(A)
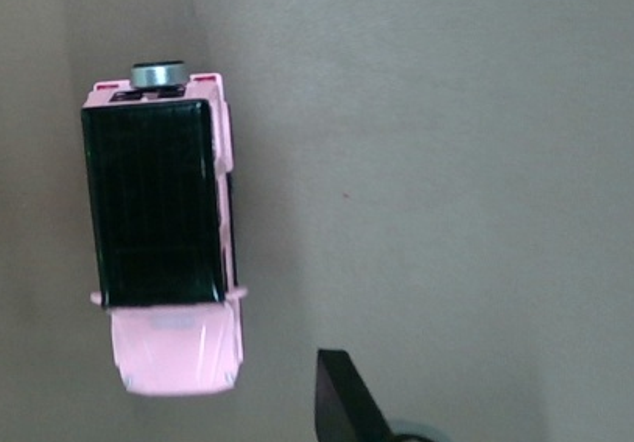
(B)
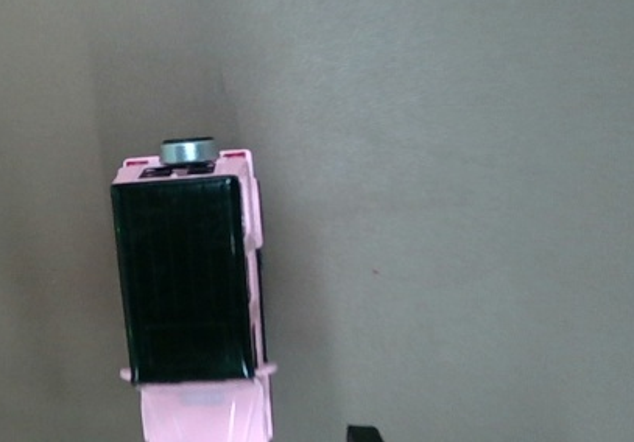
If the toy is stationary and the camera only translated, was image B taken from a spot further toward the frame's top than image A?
yes
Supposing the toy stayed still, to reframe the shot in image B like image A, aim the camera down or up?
down
